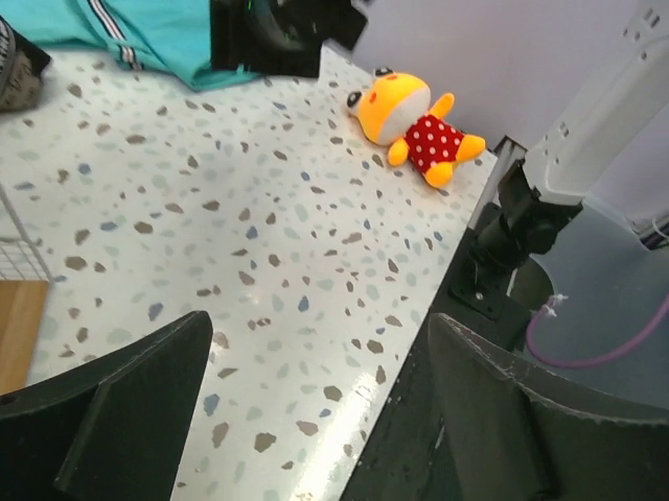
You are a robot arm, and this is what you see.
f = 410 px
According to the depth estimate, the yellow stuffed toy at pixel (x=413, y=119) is 0.59 m from the camera.
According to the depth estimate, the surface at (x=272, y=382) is 0.38 m from the camera.
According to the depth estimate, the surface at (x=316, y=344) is 0.42 m from the camera.
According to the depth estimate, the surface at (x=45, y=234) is 0.39 m from the camera.
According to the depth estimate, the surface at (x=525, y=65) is 0.65 m from the camera.
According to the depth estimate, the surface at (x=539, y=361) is 0.49 m from the camera.
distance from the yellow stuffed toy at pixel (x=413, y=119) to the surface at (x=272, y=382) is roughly 0.41 m
